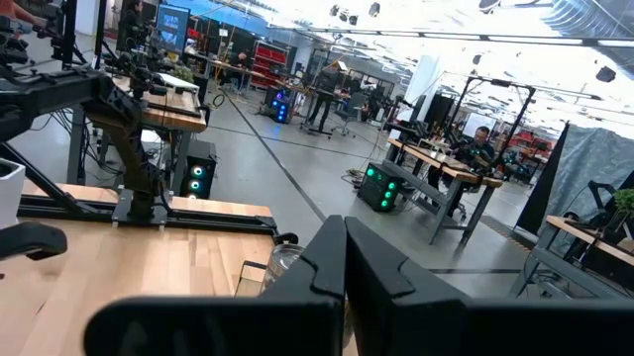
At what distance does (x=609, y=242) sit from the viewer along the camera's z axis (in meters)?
2.031

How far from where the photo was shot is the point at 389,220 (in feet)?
12.270

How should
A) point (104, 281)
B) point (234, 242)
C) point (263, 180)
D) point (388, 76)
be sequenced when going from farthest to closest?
point (388, 76) → point (263, 180) → point (234, 242) → point (104, 281)

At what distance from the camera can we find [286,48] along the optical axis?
219.11 inches

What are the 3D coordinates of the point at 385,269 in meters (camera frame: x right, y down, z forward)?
(0.015, 0.020, 0.070)

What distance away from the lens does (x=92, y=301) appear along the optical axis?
571 mm

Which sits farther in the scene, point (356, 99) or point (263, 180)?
point (356, 99)

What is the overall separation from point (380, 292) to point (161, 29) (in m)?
3.272

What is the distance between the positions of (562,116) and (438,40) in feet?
6.999

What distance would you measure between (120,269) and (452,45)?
5.500 metres

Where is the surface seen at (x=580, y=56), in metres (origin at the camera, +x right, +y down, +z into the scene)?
(3.638, -1.674, 4.407)

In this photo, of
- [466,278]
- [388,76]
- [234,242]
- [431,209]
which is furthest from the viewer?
[388,76]

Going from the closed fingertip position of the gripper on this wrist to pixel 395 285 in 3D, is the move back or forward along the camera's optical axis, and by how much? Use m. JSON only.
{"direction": "back", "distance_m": 0.046}

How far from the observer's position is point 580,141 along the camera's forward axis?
3.286 m

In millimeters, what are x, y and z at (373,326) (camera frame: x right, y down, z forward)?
(13, 33, 71)

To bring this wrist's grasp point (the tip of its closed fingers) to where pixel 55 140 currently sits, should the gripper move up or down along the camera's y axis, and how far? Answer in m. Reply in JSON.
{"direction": "up", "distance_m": 0.355}

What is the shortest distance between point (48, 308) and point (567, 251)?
3.381 m

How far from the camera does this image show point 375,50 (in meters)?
5.627

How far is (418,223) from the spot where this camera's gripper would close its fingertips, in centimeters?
400.2

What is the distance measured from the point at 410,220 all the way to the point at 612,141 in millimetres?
2136

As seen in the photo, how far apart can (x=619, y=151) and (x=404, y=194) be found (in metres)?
2.116

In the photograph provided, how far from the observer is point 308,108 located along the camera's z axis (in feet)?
19.633

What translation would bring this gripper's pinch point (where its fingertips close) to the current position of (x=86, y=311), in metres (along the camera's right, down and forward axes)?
(-0.405, 0.210, 0.439)

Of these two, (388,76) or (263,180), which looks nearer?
(263,180)

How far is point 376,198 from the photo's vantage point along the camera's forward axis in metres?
3.834

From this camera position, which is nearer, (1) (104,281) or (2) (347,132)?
(1) (104,281)

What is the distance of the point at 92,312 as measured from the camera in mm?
549
